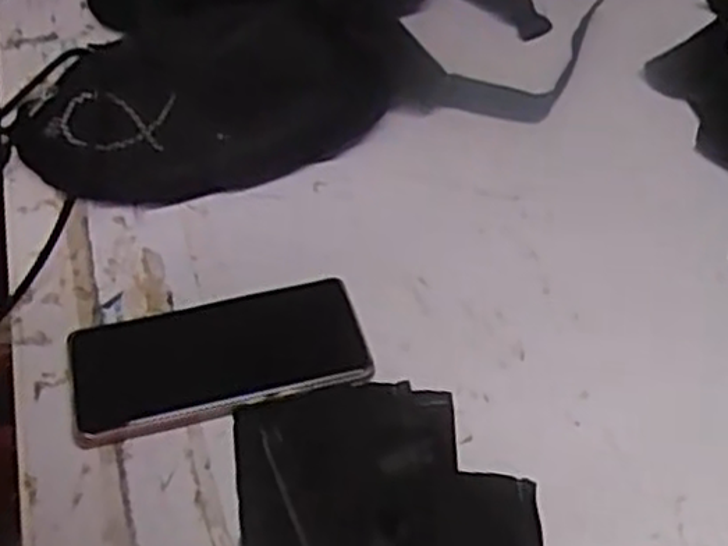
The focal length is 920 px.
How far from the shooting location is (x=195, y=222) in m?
0.60

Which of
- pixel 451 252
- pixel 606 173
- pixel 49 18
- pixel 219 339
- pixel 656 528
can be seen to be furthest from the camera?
pixel 49 18

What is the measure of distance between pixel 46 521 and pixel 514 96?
0.43 m

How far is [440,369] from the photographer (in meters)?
0.51

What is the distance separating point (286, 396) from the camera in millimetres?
496

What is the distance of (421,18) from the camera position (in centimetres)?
75.5

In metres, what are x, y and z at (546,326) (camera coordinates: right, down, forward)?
(0.107, 0.031, 0.538)

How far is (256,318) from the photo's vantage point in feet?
1.75

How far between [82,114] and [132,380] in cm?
19.7

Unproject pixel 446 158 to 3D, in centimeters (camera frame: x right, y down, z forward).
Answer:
(5.8, -8.1, 64.8)

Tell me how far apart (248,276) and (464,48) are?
11.76 inches

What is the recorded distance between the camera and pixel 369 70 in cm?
62.2

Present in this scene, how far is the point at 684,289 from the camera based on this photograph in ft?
1.86

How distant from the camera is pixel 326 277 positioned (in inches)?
21.78

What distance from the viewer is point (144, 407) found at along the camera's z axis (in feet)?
1.59

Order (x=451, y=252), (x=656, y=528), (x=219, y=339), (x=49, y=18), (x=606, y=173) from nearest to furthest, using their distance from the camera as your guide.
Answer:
(x=656, y=528)
(x=219, y=339)
(x=451, y=252)
(x=606, y=173)
(x=49, y=18)

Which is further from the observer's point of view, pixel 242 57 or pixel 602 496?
pixel 242 57

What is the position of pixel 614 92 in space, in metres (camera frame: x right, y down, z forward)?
(0.189, -0.136, 0.696)

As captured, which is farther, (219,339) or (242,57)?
(242,57)

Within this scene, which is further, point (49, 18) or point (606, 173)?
point (49, 18)

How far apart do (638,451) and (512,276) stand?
0.431 feet

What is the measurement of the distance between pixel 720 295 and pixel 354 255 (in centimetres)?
22.6

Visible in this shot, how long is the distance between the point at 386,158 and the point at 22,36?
1.111 ft
